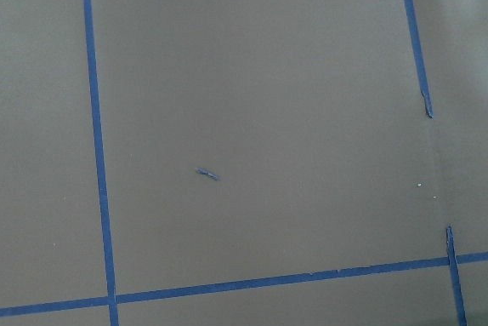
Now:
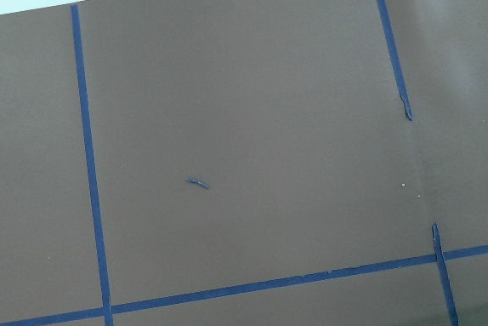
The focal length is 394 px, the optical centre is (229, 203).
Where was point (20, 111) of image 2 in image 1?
[28, 93]
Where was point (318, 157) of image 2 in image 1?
[333, 152]
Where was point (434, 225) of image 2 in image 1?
[448, 227]
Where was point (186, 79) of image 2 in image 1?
[200, 66]
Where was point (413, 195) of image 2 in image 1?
[429, 196]
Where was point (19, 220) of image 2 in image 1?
[25, 205]
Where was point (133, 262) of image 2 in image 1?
[139, 252]
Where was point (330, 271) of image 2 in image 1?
[339, 270]
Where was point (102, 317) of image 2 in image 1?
[107, 306]
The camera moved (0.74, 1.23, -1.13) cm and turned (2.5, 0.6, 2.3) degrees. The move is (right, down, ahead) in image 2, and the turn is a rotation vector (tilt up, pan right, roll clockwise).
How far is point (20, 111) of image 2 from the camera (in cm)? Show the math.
In image 1: (28, 93)
Lens distortion: small
Corrected for the turn = (28, 93) rotated by (-2.5, -0.6, -2.3) degrees = (21, 119)
Disparity in y = 119 - 111 = 8 px, too small to triangulate
Estimated depth ~ 50.0 cm
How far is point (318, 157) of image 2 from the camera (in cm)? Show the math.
In image 1: (333, 152)
Lens distortion: small
Corrected for the turn = (333, 152) rotated by (-2.5, -0.6, -2.3) degrees = (326, 165)
Disparity in x = 326 - 318 = 8 px, too small to triangulate
Estimated depth ~ 48.9 cm
